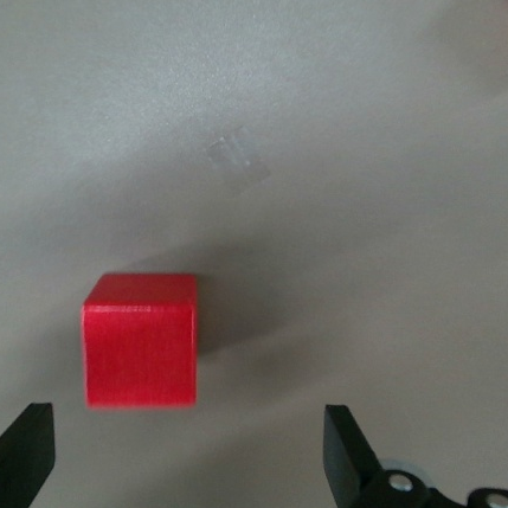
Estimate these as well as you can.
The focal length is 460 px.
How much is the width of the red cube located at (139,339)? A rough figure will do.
Something like 5cm.

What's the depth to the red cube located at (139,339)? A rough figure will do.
I'd estimate 20cm.

